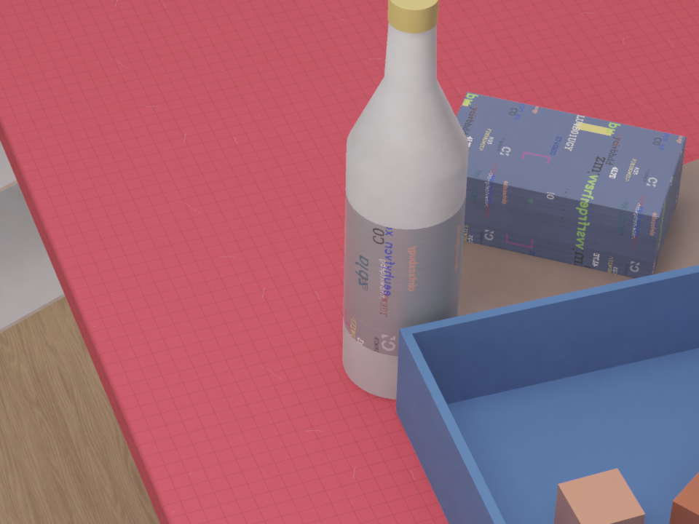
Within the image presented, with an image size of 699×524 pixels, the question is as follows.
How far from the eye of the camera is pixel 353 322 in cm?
159.2

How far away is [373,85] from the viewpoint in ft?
6.13

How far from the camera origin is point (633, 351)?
163.4cm

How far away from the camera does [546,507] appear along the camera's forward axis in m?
1.54

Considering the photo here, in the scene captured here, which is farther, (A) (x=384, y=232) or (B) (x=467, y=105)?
(B) (x=467, y=105)

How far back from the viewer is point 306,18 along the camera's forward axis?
75.99 inches

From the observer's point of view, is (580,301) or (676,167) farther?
(676,167)

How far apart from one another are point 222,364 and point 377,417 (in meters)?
0.11

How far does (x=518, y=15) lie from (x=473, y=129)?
0.772ft

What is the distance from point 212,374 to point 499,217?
0.23m

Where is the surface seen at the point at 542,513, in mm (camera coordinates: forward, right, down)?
(1539, 121, 158)

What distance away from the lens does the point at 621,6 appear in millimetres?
1948

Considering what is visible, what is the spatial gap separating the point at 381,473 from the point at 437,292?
122mm

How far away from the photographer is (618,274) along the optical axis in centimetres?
170.9

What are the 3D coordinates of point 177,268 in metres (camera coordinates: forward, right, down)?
(1.711, -0.120, 0.005)

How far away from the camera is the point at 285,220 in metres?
1.75

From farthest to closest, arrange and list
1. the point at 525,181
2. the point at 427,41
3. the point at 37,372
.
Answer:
the point at 37,372, the point at 525,181, the point at 427,41
